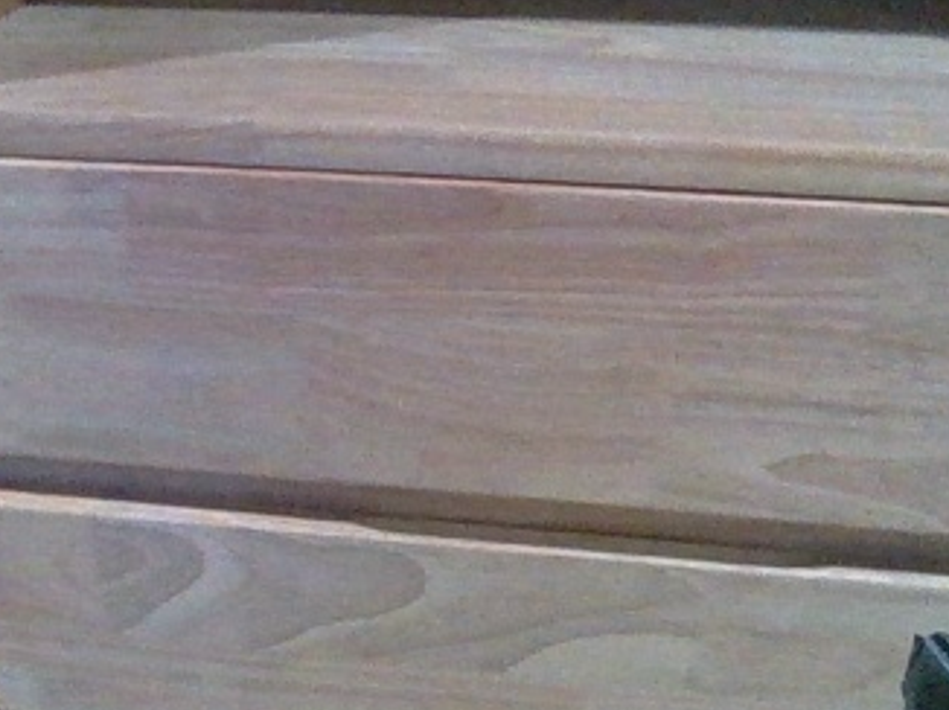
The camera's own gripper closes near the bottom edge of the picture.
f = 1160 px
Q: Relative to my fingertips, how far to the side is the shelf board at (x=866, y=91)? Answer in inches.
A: right by 7.4 inches
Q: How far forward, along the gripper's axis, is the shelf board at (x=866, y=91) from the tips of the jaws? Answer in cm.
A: roughly 35.2 centimetres
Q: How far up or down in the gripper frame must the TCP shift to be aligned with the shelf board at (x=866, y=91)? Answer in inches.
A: down by 1.5 inches
